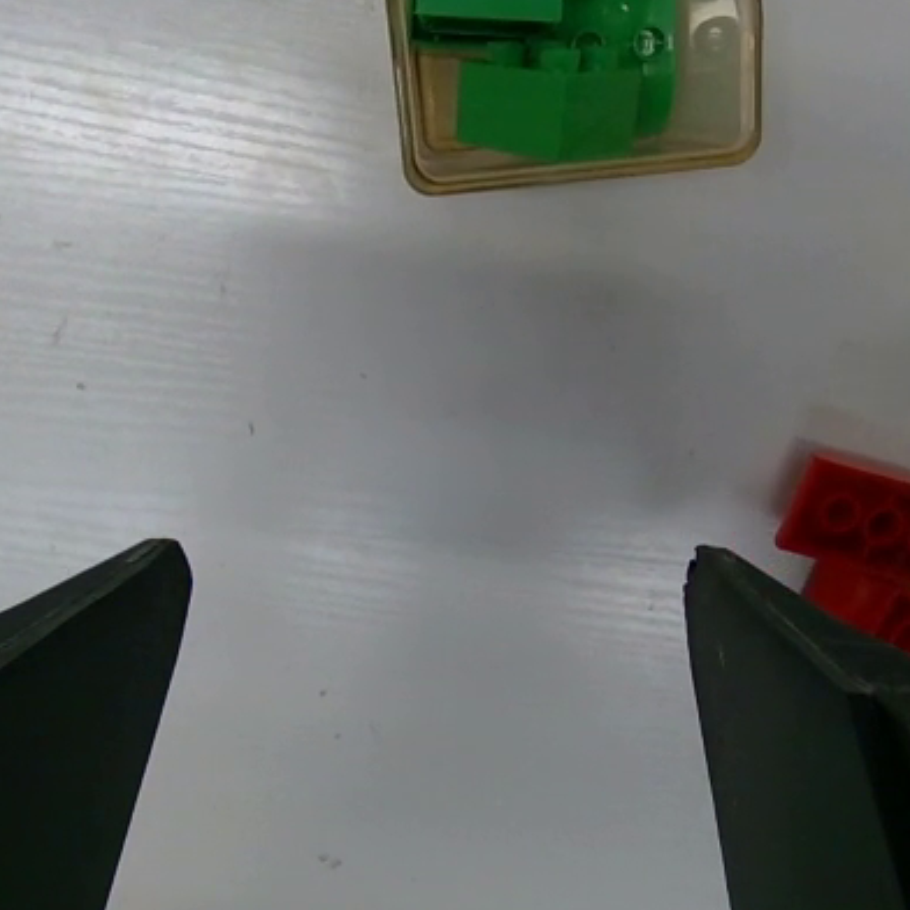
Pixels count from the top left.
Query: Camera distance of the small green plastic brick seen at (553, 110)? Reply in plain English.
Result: Somewhere near 20.2cm.
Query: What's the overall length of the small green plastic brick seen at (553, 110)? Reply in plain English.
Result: Maybe 4.3cm.
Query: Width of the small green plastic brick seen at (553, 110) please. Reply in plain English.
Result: Just about 2.5cm.
